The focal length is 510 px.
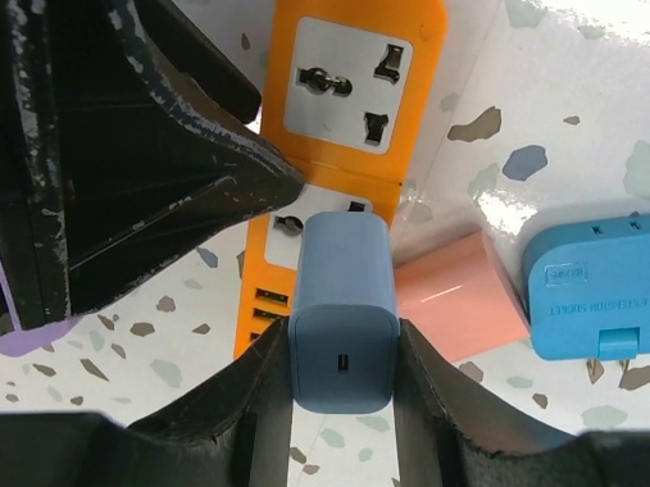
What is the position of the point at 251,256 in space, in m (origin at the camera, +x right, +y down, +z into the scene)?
(-0.026, 0.005, 0.181)

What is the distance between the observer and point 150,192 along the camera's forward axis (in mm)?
119

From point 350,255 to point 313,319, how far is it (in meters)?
0.023

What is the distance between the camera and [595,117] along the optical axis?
16.9 centimetres

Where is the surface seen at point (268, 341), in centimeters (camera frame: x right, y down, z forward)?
(-1.4, 2.4, 12.1)

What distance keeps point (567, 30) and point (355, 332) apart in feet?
0.391

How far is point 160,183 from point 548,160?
133mm

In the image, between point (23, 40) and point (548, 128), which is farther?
point (548, 128)

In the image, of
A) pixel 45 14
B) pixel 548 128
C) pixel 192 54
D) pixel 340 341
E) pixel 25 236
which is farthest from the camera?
pixel 548 128

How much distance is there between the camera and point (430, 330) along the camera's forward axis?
7.44 inches

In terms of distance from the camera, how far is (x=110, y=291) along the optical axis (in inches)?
5.04

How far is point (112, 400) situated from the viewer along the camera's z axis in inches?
11.18

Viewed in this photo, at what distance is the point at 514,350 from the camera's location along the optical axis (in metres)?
0.217

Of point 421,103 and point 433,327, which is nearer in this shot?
point 421,103

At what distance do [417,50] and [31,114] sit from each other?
10.2 centimetres

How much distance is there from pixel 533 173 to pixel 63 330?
205 millimetres

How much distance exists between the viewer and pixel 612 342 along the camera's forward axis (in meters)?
0.188

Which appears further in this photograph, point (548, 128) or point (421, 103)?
point (548, 128)

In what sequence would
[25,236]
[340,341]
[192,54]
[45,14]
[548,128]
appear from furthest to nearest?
1. [548,128]
2. [192,54]
3. [340,341]
4. [25,236]
5. [45,14]

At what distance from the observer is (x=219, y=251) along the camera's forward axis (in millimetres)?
223

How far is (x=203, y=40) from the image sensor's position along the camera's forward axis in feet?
0.478

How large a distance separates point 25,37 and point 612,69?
0.542 ft

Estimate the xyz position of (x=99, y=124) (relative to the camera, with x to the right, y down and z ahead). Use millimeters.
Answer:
(-42, -22, 96)
